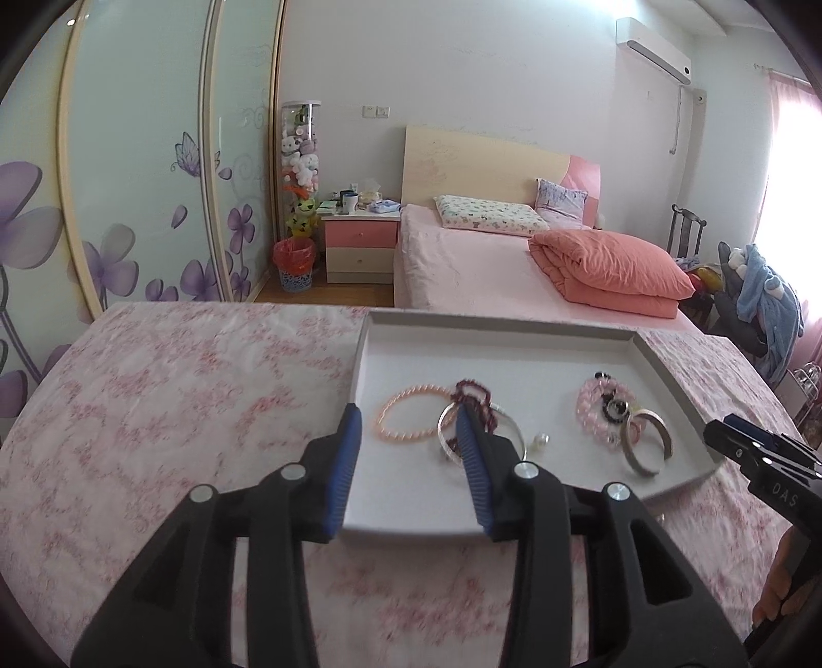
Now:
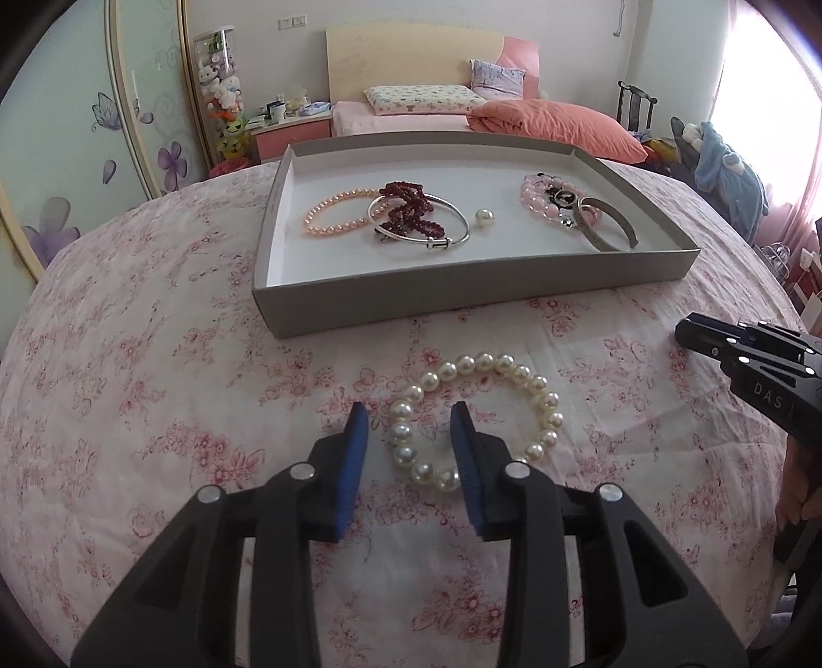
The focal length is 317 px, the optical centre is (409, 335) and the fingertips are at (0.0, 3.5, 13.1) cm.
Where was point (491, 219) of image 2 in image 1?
[547, 443]
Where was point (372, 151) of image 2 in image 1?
[446, 332]
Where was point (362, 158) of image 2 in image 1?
[435, 337]
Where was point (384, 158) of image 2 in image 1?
[456, 339]
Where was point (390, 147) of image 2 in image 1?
[463, 330]
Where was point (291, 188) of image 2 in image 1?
[365, 364]
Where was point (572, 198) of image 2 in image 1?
[623, 408]
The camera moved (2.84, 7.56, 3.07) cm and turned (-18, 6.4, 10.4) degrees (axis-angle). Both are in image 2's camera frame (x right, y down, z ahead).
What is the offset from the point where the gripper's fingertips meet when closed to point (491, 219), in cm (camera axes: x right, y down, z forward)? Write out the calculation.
Match in image 1: (547, 443)
Lens distortion: too large to triangulate
Depth by eye ≈ 21.0 cm
Right of the camera ≈ 5.9 cm
Down from the camera ≈ -8.3 cm
From the fingertips = (right, down, depth) − fingertips = (5.9, -8.3, 21.0) − (0.0, 3.5, 13.1) = (5.9, -11.8, 7.9) cm
Between the fingers? no
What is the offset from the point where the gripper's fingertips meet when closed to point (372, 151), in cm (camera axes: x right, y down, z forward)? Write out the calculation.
Match in image 1: (446, 332)
Lens distortion: too large to triangulate
Depth by eye ≈ 26.7 cm
Right of the camera ≈ -3.6 cm
Down from the camera ≈ -17.8 cm
From the fingertips = (right, down, depth) − fingertips = (-3.6, -17.8, 26.7) − (0.0, 3.5, 13.1) = (-3.6, -21.3, 13.6) cm
Between the fingers? no
